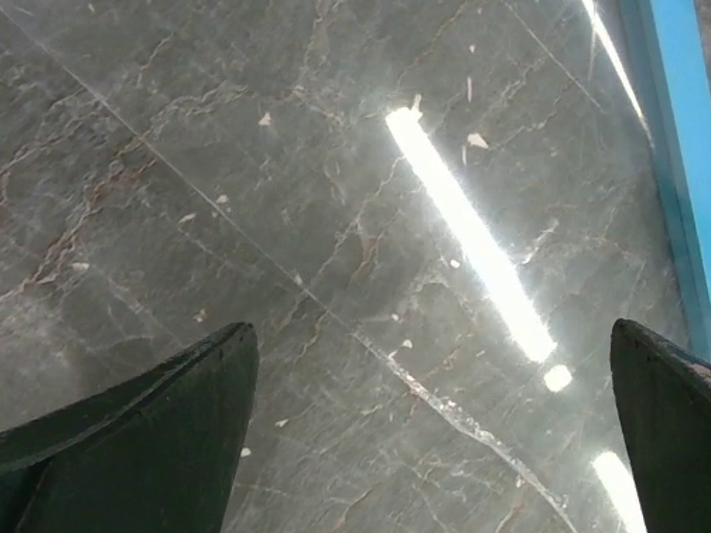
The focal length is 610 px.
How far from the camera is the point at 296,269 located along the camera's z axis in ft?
0.627

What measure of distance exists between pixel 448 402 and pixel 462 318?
0.030 meters

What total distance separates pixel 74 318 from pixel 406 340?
0.319 ft

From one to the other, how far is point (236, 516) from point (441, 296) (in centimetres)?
9.5

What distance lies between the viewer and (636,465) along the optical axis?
0.122m

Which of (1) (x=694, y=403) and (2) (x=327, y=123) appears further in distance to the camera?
(2) (x=327, y=123)

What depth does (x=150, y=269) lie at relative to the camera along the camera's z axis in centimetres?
17.9

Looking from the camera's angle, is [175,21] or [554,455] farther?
[554,455]

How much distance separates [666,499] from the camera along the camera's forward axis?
0.105 m

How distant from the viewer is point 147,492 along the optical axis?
0.320ft

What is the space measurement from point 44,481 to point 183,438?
3.7 centimetres

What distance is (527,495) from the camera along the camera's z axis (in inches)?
8.99

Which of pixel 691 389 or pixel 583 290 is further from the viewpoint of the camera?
pixel 583 290

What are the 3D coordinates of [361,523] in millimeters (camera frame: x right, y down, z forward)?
(2, 87, 209)

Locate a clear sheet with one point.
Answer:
[255,132]

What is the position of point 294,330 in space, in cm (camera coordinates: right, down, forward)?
(-1.8, 2.0, 19.3)

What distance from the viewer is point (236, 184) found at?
18.3 centimetres

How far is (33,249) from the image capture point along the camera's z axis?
0.560 ft
